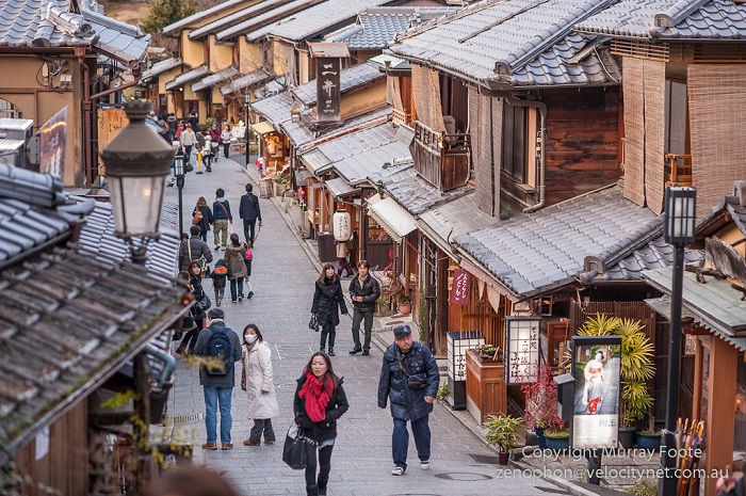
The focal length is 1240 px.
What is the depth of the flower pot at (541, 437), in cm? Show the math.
Edges: (539, 427), (542, 449)
True size ≈ 29.0 cm
Size in pixels = √((542 − 539)² + (449 − 427)²) = 22 px
Distance = focal length × true size ÷ size in pixels = 1240 × 29.0 ÷ 22 = 1634.5 cm
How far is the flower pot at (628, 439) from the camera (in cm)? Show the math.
Edges: (627, 427), (627, 449)
True size ≈ 27.9 cm
Size in pixels = 449 − 427 = 22 px
Distance = focal length × true size ÷ size in pixels = 1240 × 27.9 ÷ 22 = 1572.5 cm
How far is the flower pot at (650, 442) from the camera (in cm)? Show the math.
Edges: (636, 440), (661, 440)
True size ≈ 31.8 cm
Size in pixels = 661 − 636 = 25 px
Distance = focal length × true size ÷ size in pixels = 1240 × 31.8 ÷ 25 = 1577.3 cm
